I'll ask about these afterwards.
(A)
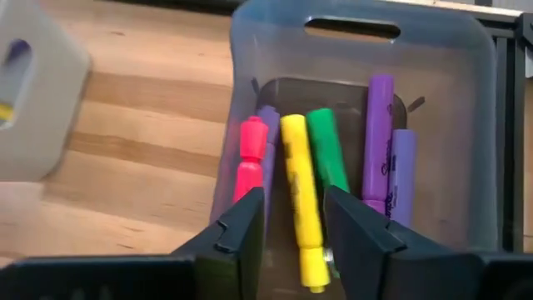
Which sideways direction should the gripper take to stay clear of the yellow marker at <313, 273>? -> Left
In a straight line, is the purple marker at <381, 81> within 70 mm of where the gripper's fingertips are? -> No
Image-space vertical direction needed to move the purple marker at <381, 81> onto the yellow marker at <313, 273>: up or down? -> Down
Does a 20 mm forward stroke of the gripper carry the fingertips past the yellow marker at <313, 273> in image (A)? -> No
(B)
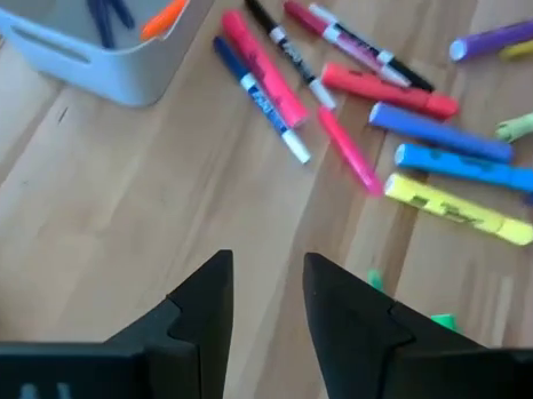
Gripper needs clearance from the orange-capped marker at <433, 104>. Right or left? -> Left
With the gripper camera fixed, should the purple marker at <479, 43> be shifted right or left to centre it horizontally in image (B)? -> Left
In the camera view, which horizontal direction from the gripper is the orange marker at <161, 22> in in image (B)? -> Left
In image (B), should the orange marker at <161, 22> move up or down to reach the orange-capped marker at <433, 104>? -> Down
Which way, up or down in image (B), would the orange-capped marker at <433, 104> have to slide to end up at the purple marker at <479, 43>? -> Up
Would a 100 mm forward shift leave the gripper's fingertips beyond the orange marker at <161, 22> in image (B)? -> No
